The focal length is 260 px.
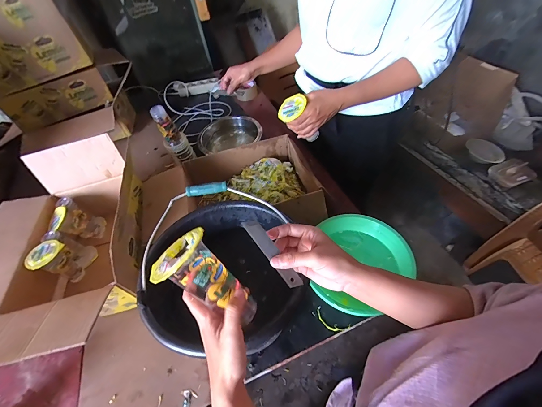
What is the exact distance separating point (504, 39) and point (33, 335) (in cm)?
238.0

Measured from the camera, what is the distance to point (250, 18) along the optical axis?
173.2 centimetres

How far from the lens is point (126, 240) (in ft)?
1.941

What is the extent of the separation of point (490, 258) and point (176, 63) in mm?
1870

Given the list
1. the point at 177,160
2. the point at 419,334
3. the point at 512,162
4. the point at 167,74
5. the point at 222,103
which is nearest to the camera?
the point at 419,334

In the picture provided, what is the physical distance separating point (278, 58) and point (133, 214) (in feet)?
2.011

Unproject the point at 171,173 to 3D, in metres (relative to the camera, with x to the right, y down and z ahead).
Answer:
(-0.279, -0.085, 0.725)

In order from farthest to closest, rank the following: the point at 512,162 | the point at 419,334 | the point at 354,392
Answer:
the point at 512,162
the point at 354,392
the point at 419,334

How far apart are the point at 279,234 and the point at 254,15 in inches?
75.61

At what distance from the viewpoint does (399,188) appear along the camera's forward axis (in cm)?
149.3

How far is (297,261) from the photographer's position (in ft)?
0.976

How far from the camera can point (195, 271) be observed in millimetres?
316

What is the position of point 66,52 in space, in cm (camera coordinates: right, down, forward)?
(-68.3, -50.5, 86.1)

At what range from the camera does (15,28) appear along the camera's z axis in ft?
2.537

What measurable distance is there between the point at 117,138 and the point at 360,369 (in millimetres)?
1374

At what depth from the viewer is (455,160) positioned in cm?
132.7

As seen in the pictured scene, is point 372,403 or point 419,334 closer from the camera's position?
point 372,403

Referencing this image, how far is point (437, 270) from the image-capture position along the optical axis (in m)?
1.334

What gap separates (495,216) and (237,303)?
135.9 cm

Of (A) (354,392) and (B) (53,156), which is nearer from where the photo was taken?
(A) (354,392)

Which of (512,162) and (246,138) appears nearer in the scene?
(246,138)

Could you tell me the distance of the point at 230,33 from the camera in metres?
1.767

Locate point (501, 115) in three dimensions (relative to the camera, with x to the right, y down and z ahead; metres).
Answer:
(1.270, -0.484, 1.419)
